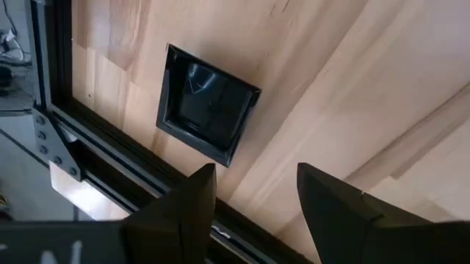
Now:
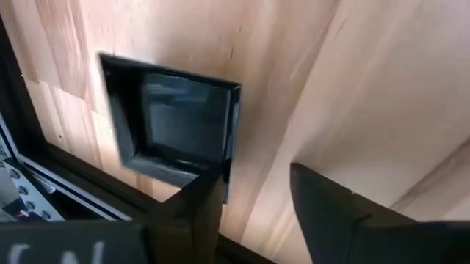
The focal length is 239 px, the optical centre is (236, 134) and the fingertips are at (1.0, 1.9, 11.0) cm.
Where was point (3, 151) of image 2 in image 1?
[33, 97]
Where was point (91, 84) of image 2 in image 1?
[138, 61]
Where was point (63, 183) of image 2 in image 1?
[87, 135]
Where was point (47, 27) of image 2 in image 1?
[113, 10]
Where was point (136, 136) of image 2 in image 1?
[171, 108]
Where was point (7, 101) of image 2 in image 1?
[54, 56]
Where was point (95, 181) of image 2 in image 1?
[115, 138]
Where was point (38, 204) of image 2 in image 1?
[52, 150]
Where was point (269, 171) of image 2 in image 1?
[264, 149]
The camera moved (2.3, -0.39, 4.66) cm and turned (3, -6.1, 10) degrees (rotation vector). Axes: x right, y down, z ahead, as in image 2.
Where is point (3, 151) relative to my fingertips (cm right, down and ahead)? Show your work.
Match in image 1: (33, 97)
Lens distortion: small
Corrected for the turn = (33, 97) rotated by (-3, 6.1, -10) degrees = (72, 143)
Parallax in x = 72 - 3 = 69 px
Pixels from centre = 72 - 236 = -164 px
Depth = (focal length * move right - pixels from centre * move ahead) / parallax = (239 * 2.3 - (-164) * 4.66) / 69 = (549.7 - (-764.24)) / 69 = 1313.94 / 69 = 19.0 cm
Right of the camera: about -18.8 cm
Down from the camera: about 1.4 cm
From the fingertips = (right, down, depth) - fingertips = (-18.8, 1.4, 19.0) - (1.0, 1.9, 11.0) = (-19.8, -0.5, 8.0) cm
Between the fingers? no
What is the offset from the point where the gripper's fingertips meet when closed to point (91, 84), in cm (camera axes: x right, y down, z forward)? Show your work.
Match in image 1: (138, 61)
Lens distortion: small
Corrected for the turn = (138, 61) rotated by (-3, 6.1, -10) degrees = (158, 92)
Parallax in x = 158 - 91 = 67 px
Pixels from centre = 158 - 236 = -78 px
Depth = (focal length * move right - pixels from centre * move ahead) / parallax = (239 * 2.3 - (-78) * 4.66) / 67 = (549.7 - (-363.48)) / 67 = 913.18 / 67 = 13.6 cm
Right of the camera: about -8.4 cm
Down from the camera: about -2.9 cm
From the fingertips = (right, down, depth) - fingertips = (-8.4, -2.9, 13.6) - (1.0, 1.9, 11.0) = (-9.4, -4.8, 2.6) cm
Between the fingers? no
